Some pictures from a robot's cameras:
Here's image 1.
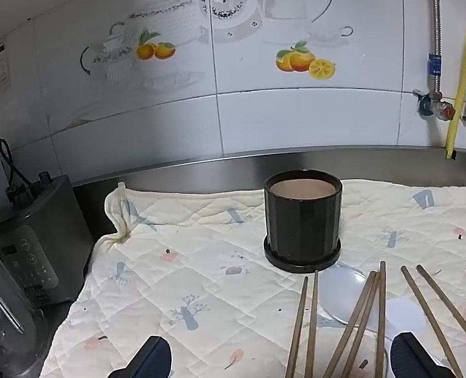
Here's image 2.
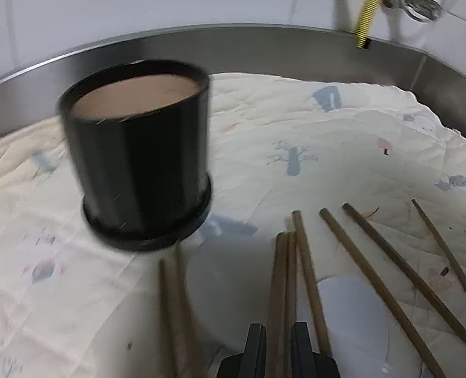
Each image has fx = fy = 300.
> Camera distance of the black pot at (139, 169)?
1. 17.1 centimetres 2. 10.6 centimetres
1. 17.1 centimetres
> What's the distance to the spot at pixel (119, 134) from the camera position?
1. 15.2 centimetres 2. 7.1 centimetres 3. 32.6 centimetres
1. 15.2 centimetres
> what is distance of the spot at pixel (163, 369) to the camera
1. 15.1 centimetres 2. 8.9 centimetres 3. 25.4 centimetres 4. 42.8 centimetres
1. 15.1 centimetres
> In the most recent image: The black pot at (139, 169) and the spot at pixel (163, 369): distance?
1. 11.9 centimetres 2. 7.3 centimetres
1. 11.9 centimetres
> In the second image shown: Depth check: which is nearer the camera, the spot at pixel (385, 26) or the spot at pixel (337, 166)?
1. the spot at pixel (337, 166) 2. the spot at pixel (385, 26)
1. the spot at pixel (337, 166)
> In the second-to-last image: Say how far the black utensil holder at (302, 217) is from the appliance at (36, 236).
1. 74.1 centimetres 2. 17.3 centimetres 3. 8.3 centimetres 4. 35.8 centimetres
4. 35.8 centimetres
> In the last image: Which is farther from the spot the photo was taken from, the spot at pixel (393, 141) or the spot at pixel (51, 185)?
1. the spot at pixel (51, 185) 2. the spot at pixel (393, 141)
2. the spot at pixel (393, 141)
